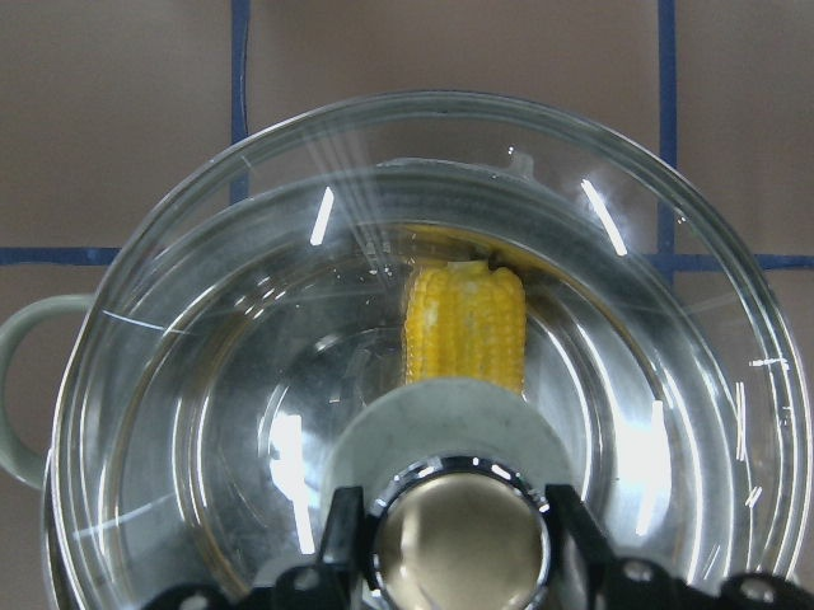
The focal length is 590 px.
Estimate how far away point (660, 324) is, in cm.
21.7
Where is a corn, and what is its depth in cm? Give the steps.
Position in the image: (463, 325)
Endpoints: (403, 322), (526, 329)
Size in pixels = √((526 - 403)² + (329 - 322)²) = 123 px
Real size ≈ 5.1 cm
Distance from the camera = focal length · real size / size in pixels = 590 · 5.1 / 123 = 24.5 cm
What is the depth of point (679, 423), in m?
0.218
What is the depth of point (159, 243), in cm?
19.9
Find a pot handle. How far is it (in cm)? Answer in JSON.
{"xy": [27, 383], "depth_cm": 31.9}
